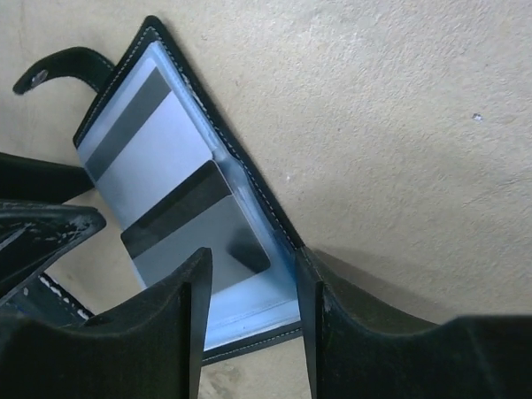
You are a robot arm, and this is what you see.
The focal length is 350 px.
- So in this frame, is the gripper off to the left or the right of the skewed card @ <188, 234>?
- Right.
- Given a maximum fingertip travel of 20 mm, is the pale pocket @ <250, 318> out of reach of the gripper? True or false?
- True.
- In the photo, compared with the skewed card @ <188, 234>, is the pale pocket @ <250, 318> down or up?
- Down.
